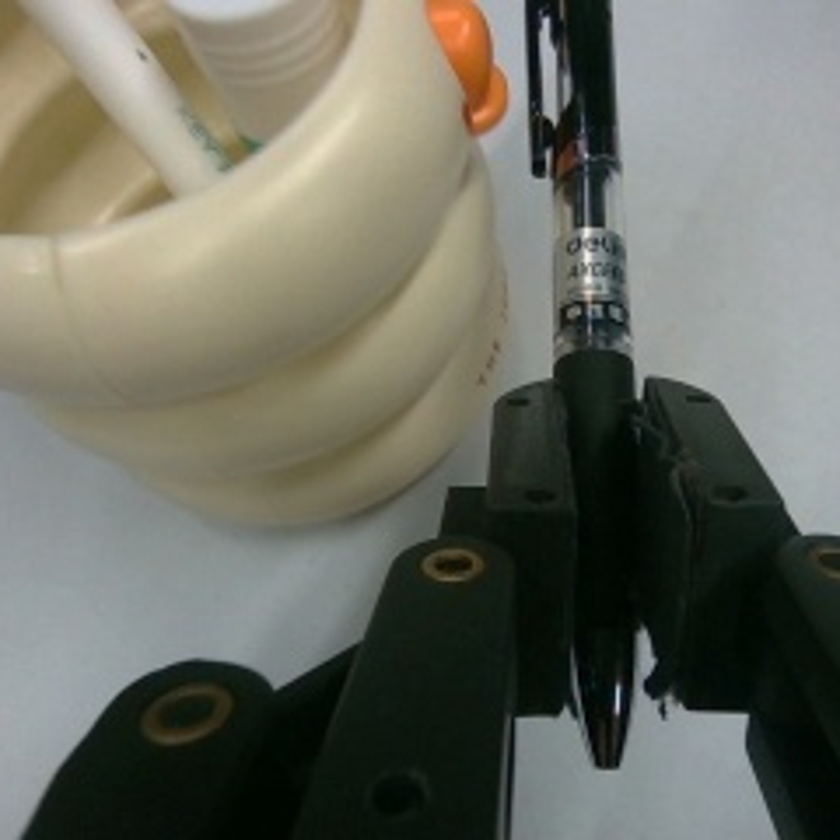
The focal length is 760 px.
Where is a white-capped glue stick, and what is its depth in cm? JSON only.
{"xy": [180, 148], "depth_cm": 13.4}
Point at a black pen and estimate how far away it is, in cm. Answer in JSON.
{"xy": [575, 148], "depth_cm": 10.2}
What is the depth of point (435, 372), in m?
0.151
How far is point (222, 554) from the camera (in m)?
0.180
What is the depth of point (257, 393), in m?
0.125
